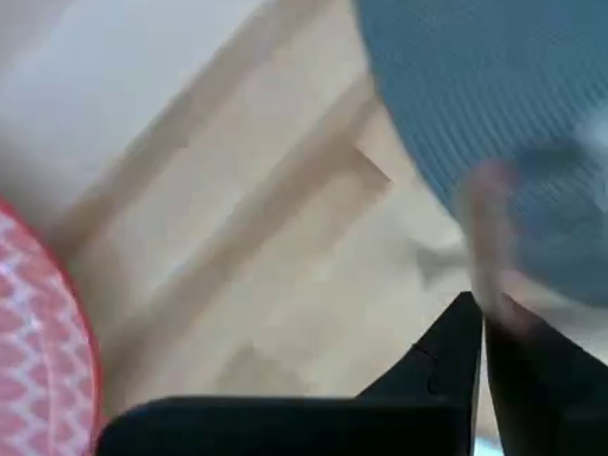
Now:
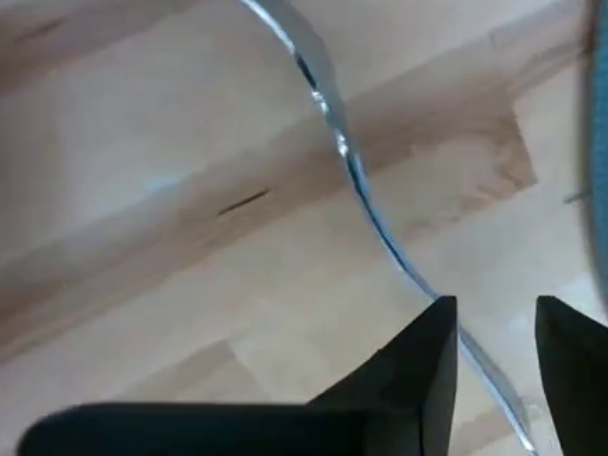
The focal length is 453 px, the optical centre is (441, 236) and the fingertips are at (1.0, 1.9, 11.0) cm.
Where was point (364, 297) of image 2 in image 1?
[321, 289]
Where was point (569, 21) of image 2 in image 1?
[365, 87]
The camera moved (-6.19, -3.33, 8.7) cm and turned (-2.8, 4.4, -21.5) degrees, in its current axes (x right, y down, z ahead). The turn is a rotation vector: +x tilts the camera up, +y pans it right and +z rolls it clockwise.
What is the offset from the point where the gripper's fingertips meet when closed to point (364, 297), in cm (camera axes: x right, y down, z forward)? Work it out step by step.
In image 1: (321, 289)
Lens distortion: small
Corrected for the turn = (321, 289) rotated by (2.8, -4.4, 21.5) degrees = (277, 213)
Parallax in x = 277 - 364 = -87 px
Pixels from centre = 277 - 441 = -164 px
Depth = (focal length × move right - pixels from centre × move ahead) / parallax = (453 × (-6.19) - (-164) × 8.7) / (-87) = (-2804.07 - (-1426.8)) / (-87) = -1377.27 / (-87) = 15.8 cm
Right of the camera = (x - centre x) × depth / focal length = (364 - 441) × 15.8 / 453 = -2.7 cm
Down from the camera = (y - centre y) × depth / focal length = (297 - 236) × 15.8 / 453 = 2.1 cm
Offset = (right, down, depth) - fingertips = (-2.7, 2.1, 15.8) - (1.0, 1.9, 11.0) = (-3.7, 0.2, 4.8) cm
Between the fingers? no
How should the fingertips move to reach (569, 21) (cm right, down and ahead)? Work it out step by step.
In image 1: (365, 87)
Lens distortion: small
Corrected for the turn = (365, 87) rotated by (2.8, -4.4, 21.5) degrees = (394, 36)
Parallax in x = 394 - 569 = -175 px
Pixels from centre = 394 - 441 = -47 px
Depth = (focal length × move right - pixels from centre × move ahead) / parallax = (453 × (-6.19) - (-47) × 8.7) / (-175) = (-2804.07 - (-408.9)) / (-175) = -2395.17 / (-175) = 13.7 cm
Right of the camera = (x - centre x) × depth / focal length = (569 - 441) × 13.7 / 453 = 3.9 cm
Down from the camera = (y - centre y) × depth / focal length = (21 - 236) × 13.7 / 453 = -6.5 cm
Offset = (right, down, depth) - fingertips = (3.9, -6.5, 13.7) - (1.0, 1.9, 11.0) = (2.9, -8.4, 2.7) cm
Between the fingers? no
